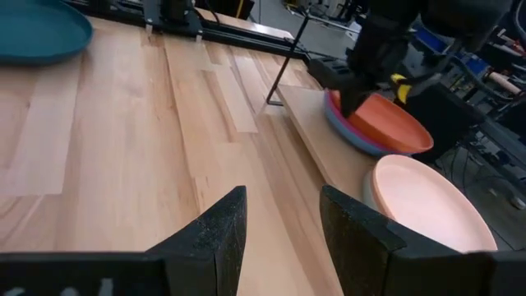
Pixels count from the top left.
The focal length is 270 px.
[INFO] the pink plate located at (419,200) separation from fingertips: 0.361 m.
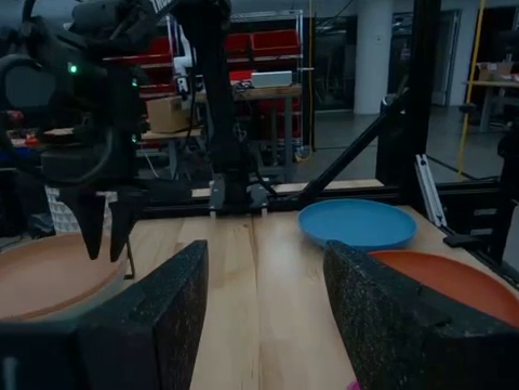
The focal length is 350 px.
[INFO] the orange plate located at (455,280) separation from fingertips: 0.445 m.
